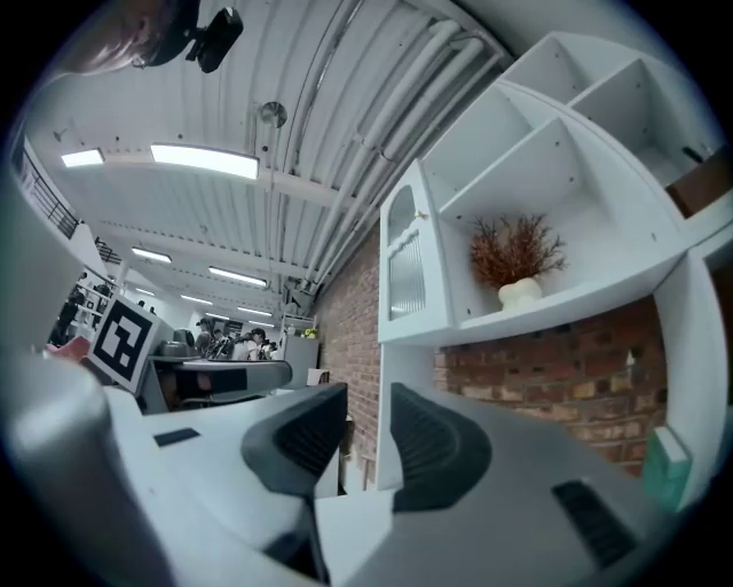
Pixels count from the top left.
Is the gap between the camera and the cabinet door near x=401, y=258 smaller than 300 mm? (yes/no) no
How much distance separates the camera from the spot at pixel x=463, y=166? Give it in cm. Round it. Approximately 54 cm.
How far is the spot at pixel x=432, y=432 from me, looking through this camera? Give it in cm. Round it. I'd say 6 cm.
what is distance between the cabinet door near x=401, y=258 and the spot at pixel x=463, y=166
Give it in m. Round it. About 0.47 m apart.
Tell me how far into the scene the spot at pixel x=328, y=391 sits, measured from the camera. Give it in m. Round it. Depth: 0.09 m.
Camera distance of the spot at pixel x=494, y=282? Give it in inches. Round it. 15 in from the camera.
